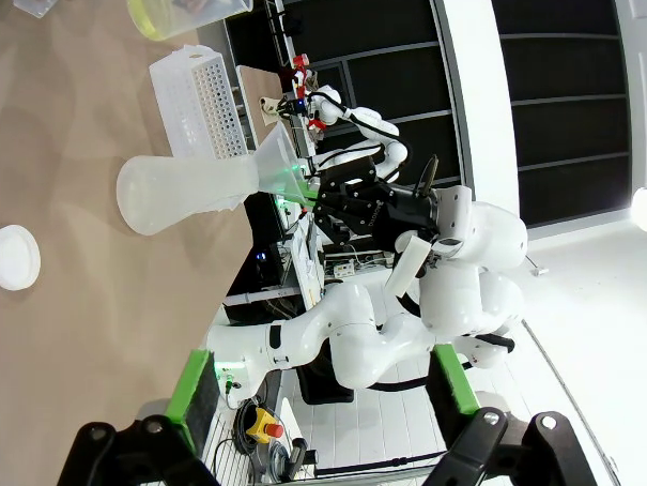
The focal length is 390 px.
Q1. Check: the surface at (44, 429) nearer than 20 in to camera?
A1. Yes

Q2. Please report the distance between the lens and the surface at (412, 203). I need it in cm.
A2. 45.0 cm

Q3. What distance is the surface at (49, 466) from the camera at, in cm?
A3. 22.5 cm

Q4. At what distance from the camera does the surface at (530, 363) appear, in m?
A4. 2.981 m

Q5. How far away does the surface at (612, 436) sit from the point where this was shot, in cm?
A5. 205.0 cm

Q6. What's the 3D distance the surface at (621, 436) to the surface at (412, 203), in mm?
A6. 3029 mm

